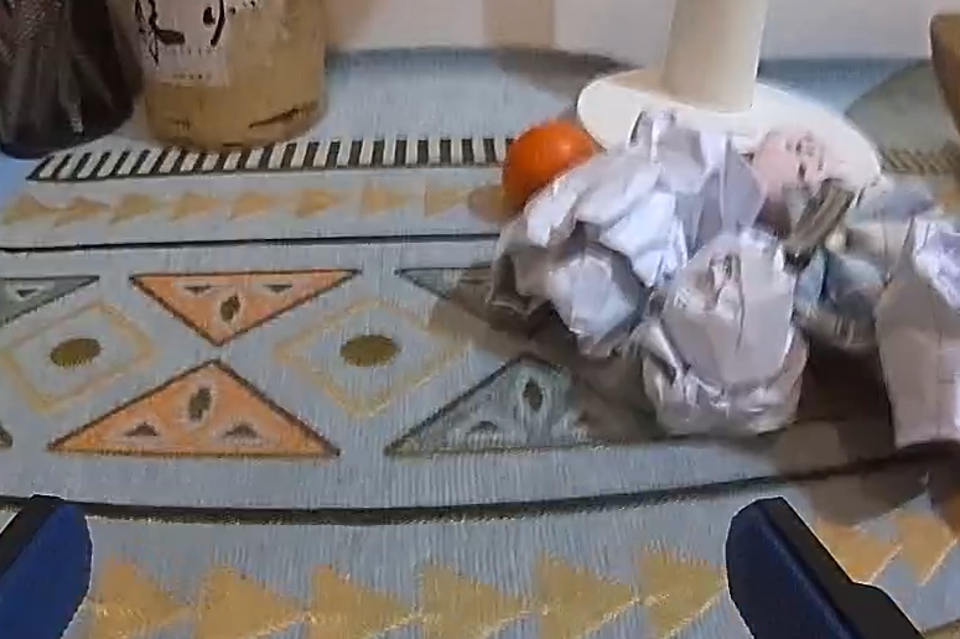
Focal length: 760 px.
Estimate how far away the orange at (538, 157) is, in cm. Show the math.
Real size ≈ 3.7 cm
Endpoints: (503, 183), (580, 128)
Apparent size = √((580 - 503)² + (183 - 128)²) = 95 px
Depth = focal length × real size / apparent size = 760 × 3.7 / 95 = 29.6 cm
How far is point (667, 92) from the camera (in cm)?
36.9
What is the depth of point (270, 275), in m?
0.272
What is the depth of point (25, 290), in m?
0.265
